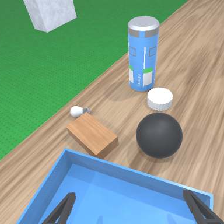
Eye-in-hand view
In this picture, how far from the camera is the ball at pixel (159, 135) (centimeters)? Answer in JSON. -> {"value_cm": 22.9}
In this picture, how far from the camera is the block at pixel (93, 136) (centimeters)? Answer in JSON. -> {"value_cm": 28.4}
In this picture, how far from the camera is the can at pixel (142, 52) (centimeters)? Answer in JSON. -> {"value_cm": 30.9}
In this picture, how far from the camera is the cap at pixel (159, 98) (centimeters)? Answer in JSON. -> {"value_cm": 33.4}
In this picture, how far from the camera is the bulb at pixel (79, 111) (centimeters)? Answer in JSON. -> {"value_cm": 33.5}
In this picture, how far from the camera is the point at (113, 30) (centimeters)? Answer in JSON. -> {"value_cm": 219.0}
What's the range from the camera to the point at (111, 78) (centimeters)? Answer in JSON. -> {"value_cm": 42.1}
